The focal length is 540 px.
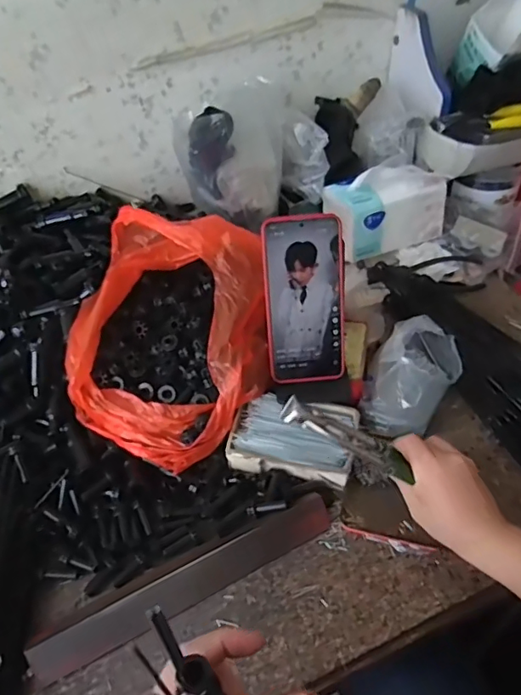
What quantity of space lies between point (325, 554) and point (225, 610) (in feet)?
0.346

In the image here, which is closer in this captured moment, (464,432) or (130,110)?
(464,432)

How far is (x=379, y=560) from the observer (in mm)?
481

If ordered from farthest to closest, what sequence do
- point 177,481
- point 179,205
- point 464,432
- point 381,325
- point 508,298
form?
point 179,205 → point 508,298 → point 381,325 → point 464,432 → point 177,481

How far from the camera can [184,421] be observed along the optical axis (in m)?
0.532

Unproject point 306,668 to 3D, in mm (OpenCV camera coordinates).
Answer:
(38, 266, 417)

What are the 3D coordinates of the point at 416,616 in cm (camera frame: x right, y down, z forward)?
(13.7, 23.5, 44.4)

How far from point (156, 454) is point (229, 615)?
168 mm

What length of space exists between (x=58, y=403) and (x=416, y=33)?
0.690m

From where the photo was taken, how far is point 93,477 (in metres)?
0.519

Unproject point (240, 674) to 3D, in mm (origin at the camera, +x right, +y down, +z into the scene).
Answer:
(-17, 271, 415)

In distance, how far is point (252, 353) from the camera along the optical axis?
56.3 cm

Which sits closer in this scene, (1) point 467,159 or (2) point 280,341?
(2) point 280,341

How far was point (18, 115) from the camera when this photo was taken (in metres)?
0.689

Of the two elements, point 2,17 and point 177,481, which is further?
point 2,17

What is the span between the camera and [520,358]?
1.999 ft

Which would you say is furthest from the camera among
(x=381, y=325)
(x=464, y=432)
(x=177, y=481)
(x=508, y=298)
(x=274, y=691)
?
(x=508, y=298)

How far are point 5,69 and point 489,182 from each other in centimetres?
66.3

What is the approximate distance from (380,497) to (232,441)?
160mm

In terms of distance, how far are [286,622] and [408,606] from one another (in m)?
0.108

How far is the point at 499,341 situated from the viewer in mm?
628

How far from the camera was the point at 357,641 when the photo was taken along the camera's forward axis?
0.429 m

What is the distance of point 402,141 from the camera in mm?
843
